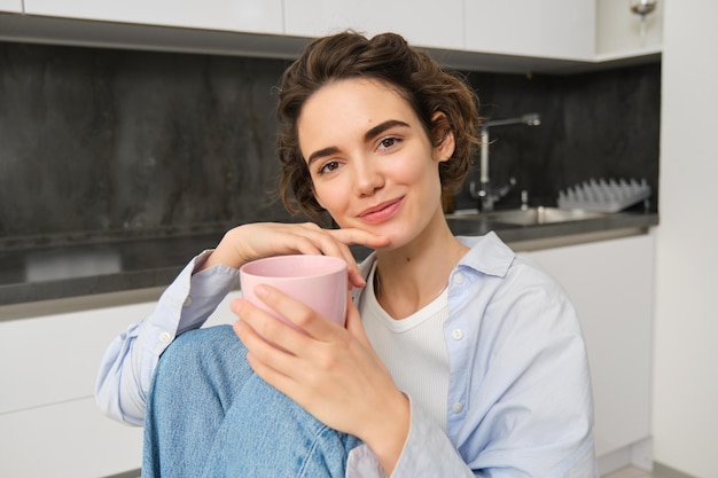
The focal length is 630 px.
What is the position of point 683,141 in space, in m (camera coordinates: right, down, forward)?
(1.02, -0.31, 2.01)

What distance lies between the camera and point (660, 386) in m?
2.19

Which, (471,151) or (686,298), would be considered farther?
(686,298)

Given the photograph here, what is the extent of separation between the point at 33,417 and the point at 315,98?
90 cm

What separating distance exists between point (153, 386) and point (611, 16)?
7.65 feet

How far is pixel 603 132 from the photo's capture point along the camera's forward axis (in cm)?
262

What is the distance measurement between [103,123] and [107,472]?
994mm

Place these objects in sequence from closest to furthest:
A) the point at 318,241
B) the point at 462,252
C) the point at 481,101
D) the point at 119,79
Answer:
1. the point at 318,241
2. the point at 462,252
3. the point at 119,79
4. the point at 481,101

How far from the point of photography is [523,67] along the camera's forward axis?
2.49m

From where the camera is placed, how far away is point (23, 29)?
1586 millimetres

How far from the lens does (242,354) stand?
62 centimetres

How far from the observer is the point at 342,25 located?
1761 millimetres

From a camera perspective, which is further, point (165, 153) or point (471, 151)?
point (165, 153)

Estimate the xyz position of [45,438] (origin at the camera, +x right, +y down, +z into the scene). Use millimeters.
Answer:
(-644, 410, 1303)

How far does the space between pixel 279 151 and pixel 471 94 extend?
37 cm

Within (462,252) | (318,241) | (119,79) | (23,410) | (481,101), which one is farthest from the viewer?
(481,101)

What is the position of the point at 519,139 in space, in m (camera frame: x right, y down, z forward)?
(0.68, -0.43, 2.71)

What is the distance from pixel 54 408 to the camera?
1303 millimetres

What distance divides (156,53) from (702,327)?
1.91 m

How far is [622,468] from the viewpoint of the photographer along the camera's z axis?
227 centimetres

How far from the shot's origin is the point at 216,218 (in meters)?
2.06

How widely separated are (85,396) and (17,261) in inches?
15.7

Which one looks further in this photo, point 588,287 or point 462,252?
point 588,287
